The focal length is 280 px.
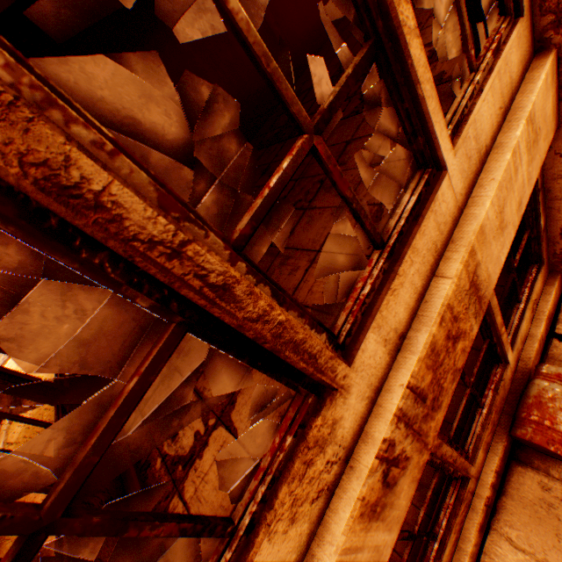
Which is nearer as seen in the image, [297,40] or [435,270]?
[435,270]

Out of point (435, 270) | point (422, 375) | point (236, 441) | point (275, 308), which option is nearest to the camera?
point (275, 308)

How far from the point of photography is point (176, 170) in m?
9.45

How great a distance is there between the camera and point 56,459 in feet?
7.26

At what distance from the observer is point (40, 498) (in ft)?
35.7

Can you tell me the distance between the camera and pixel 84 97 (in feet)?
18.6

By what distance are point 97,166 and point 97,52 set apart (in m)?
5.40

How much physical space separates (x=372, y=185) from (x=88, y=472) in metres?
2.80

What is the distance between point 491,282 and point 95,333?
627 cm

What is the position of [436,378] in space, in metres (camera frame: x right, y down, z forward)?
(0.94, 0.58, 1.69)

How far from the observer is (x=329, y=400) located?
1.28 meters

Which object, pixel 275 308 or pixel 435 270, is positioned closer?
pixel 275 308

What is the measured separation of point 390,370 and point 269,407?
918mm

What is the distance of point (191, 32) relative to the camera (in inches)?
297

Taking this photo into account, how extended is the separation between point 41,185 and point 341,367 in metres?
1.19

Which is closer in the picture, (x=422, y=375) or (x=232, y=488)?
(x=422, y=375)

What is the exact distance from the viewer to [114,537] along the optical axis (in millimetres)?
1873

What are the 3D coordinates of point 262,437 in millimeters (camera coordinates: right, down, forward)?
(-128, 1064, 1907)

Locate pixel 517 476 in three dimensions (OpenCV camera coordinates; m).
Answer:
(2.85, 2.35, 3.38)

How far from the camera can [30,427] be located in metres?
15.0

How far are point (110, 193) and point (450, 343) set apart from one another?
1.91m

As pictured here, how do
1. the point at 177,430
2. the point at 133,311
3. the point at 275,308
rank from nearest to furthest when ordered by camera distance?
1. the point at 275,308
2. the point at 177,430
3. the point at 133,311

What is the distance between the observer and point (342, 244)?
2.51 meters
